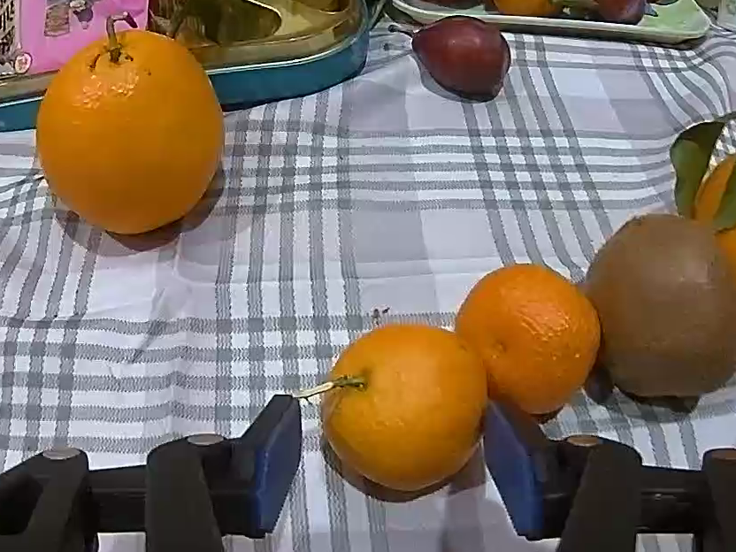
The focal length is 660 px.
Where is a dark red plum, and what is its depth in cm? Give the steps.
Position in the image: (463, 57)
Endpoints: (412, 40), (506, 71)
Size in pixels = √((506 - 412)² + (71 - 40)²) = 99 px
Physical size ≈ 4.5 cm
Depth = focal length × physical size / size in pixels = 660 × 4.5 / 99 = 30.0 cm
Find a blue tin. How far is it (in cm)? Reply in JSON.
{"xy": [288, 73], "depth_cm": 26.9}
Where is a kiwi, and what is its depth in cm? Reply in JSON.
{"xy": [667, 308], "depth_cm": 16.9}
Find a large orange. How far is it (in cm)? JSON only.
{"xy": [128, 131], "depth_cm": 19.5}
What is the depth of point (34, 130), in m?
0.26
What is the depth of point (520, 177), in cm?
25.8
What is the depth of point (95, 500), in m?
0.09
